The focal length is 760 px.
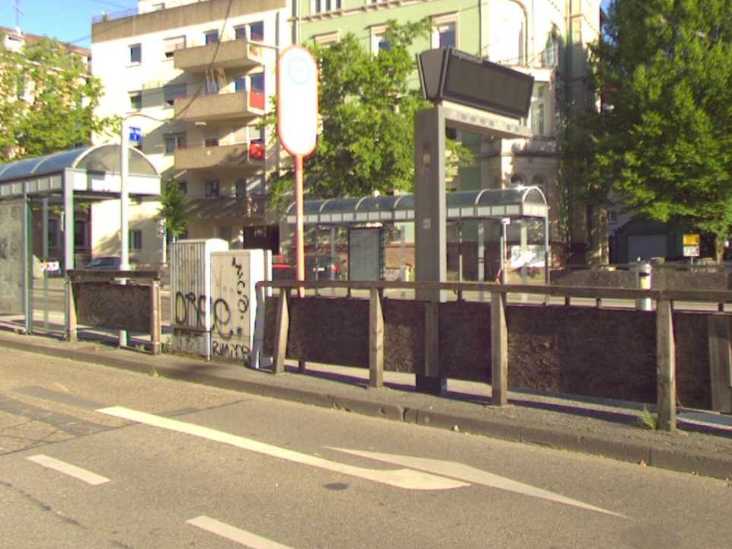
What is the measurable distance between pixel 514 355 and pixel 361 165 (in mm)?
24264

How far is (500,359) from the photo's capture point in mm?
6447

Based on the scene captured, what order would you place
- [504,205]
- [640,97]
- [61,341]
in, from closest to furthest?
[61,341], [504,205], [640,97]

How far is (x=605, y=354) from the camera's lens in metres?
5.84

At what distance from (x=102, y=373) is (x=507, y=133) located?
5564 mm

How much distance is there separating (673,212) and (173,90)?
28905 mm

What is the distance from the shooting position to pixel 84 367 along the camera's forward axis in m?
9.93

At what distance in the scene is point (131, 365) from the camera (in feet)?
31.0

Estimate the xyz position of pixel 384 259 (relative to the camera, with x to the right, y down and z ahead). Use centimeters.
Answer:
(56, -44, 2268)

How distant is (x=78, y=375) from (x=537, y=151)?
28.4 metres

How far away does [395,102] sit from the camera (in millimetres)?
33871

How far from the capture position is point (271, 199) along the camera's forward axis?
3417cm

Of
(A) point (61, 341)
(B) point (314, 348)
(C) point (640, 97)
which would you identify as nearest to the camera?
(B) point (314, 348)

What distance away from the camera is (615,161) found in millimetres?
29924

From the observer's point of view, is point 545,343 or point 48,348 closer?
point 545,343

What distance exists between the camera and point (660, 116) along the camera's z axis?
28.7 m

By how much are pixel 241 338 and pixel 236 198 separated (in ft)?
114

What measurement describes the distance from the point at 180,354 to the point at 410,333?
3.80 m

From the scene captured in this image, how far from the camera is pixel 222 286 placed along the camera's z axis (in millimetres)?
9114

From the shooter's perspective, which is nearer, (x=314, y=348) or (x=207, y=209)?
(x=314, y=348)

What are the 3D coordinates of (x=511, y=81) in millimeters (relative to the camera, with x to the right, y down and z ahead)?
(1530, -1975, 7869)

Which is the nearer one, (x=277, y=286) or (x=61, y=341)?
(x=277, y=286)

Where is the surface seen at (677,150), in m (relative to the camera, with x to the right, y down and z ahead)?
(11.65, -4.51, 28.02)
